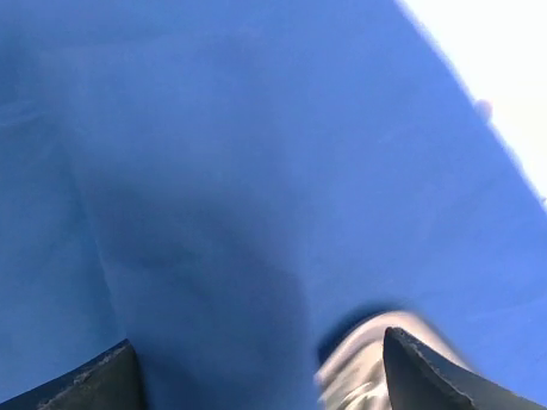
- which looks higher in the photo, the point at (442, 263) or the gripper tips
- the point at (442, 263)
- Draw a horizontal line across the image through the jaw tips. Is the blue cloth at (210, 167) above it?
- yes
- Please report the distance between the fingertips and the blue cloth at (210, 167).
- ~0.079 m
